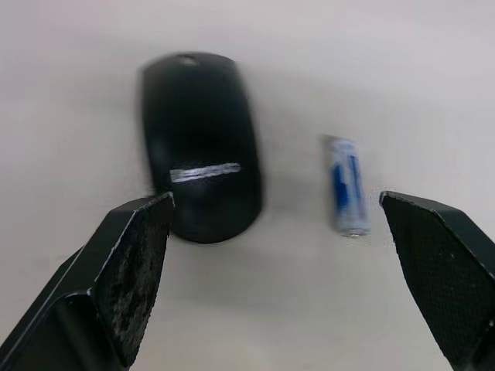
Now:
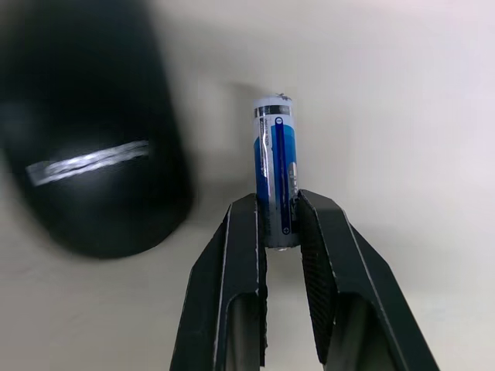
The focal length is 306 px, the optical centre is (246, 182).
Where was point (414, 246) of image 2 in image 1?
hidden
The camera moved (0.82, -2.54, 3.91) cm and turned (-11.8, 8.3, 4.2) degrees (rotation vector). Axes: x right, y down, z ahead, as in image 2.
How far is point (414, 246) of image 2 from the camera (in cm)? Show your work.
In image 1: hidden, so can't triangulate
Depth ≈ 12.0 cm
